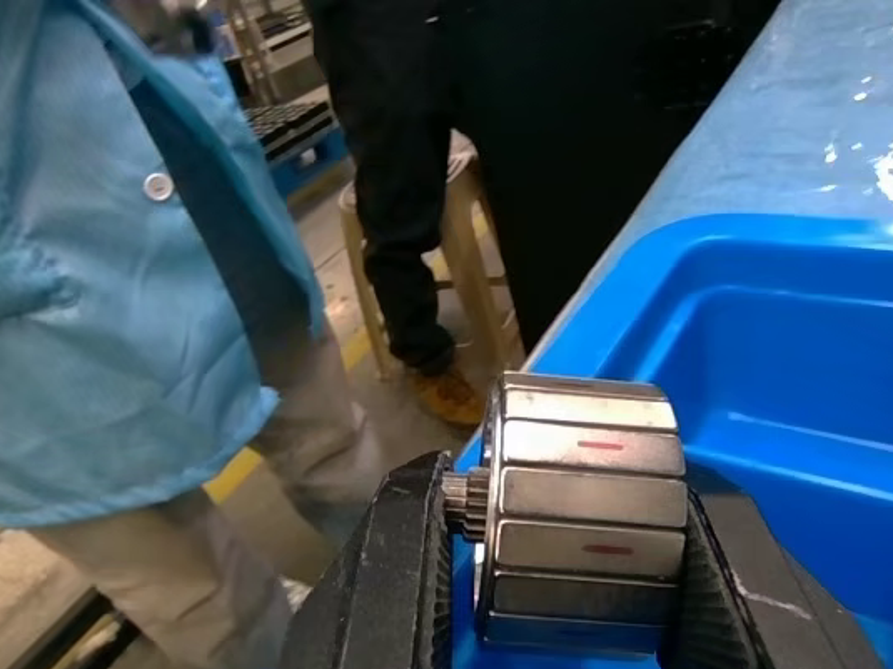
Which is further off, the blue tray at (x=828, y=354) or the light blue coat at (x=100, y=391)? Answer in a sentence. Between the light blue coat at (x=100, y=391) and the blue tray at (x=828, y=354), the one that lies farther from the camera is the light blue coat.
